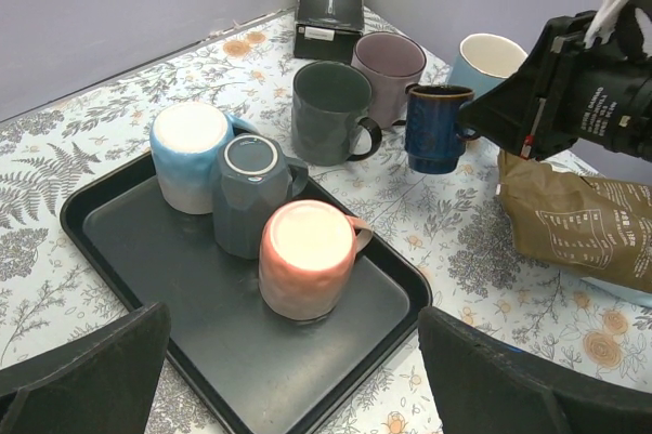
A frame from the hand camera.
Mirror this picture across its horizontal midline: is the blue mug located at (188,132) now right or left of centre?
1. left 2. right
1.

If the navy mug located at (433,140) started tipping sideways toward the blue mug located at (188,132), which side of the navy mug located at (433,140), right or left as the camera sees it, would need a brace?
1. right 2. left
2.

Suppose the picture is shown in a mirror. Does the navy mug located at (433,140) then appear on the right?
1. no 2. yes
1.

